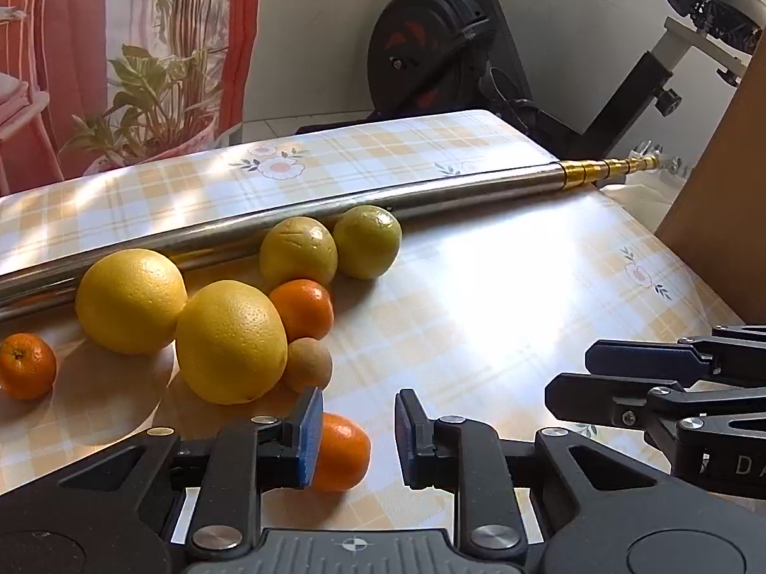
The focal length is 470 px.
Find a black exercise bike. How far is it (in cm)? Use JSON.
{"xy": [458, 38], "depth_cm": 98.4}
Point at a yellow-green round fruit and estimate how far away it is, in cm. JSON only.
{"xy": [297, 250], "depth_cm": 26.0}
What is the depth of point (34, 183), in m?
0.553
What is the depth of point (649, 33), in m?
0.866
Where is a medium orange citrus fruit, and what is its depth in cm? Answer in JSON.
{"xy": [303, 308], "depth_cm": 24.4}
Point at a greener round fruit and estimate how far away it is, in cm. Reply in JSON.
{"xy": [367, 242], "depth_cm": 28.3}
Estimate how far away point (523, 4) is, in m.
1.098
